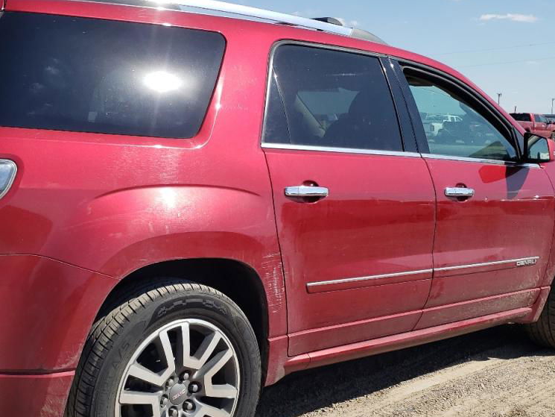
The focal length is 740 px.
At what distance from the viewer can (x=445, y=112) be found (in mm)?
4364

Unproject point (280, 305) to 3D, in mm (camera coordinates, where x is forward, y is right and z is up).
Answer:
(3189, 12, -416)

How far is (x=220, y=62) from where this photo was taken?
315 centimetres

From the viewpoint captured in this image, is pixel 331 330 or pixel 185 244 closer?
pixel 185 244

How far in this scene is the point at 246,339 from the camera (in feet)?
9.82

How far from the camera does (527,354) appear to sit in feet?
16.7

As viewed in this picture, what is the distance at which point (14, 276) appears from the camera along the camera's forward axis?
7.81 ft

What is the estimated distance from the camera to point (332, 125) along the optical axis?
360 centimetres

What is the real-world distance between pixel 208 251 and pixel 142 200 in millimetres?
358

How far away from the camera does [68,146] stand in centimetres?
252

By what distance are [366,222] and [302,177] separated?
45 centimetres

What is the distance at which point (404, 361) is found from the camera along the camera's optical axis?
4.80m

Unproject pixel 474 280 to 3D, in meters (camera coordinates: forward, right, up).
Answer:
(4.28, 1.10, -0.40)

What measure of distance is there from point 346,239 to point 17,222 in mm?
1586

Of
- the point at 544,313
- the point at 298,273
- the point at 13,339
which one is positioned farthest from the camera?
the point at 544,313

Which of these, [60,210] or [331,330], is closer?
[60,210]

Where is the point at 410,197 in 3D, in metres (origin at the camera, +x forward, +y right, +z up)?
(3.78, 0.65, 0.05)

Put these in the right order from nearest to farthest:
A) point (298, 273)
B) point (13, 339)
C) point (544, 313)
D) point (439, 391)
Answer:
point (13, 339) < point (298, 273) < point (439, 391) < point (544, 313)

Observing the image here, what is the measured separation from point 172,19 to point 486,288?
8.04ft

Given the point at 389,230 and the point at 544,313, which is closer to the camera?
the point at 389,230

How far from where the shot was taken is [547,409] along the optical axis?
405 centimetres

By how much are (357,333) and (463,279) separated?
0.86m

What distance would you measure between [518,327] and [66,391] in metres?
3.90
